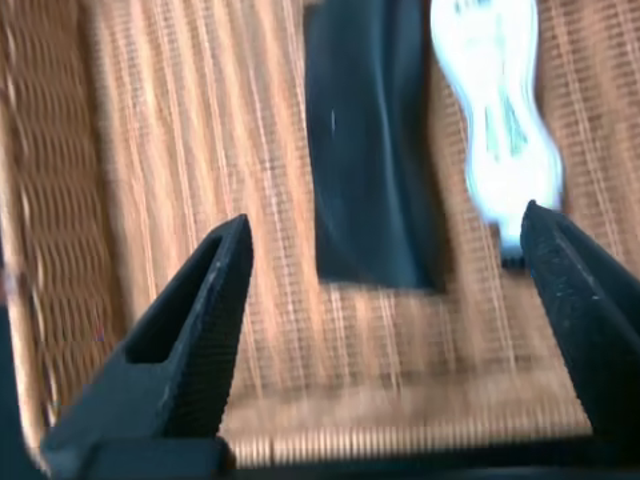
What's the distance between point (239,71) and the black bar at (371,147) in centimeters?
10.3 centimeters

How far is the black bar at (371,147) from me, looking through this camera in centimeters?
23.1 centimeters

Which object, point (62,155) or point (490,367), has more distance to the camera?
Point (62,155)

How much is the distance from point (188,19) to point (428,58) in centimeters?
15.7 centimeters

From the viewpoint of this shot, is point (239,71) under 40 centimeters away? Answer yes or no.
Yes

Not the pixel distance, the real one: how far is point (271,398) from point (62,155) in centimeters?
19.0 centimeters

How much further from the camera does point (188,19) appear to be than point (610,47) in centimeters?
7.1 centimeters

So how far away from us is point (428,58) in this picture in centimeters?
23.0 centimeters

